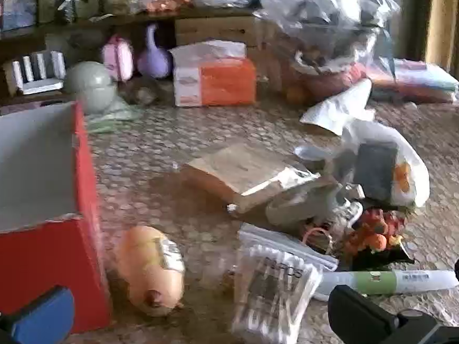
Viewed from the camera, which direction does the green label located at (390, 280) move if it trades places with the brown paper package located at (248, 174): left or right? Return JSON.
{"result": "left"}
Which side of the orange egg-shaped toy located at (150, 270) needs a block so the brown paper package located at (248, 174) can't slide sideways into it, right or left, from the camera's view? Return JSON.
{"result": "right"}
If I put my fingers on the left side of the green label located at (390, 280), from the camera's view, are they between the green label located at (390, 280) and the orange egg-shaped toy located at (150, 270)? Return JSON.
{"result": "yes"}
